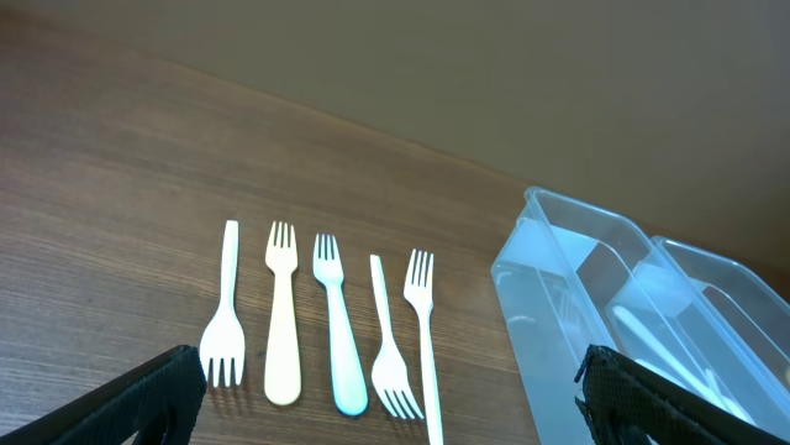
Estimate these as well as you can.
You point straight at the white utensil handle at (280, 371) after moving 0.073 m left and 0.124 m down.
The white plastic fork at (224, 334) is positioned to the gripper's left.
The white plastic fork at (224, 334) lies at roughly 0.259 m from the camera.
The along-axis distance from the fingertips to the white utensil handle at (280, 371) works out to 0.116 m.
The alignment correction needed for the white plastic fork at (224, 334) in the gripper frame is 0.111 m left and 0.106 m down.
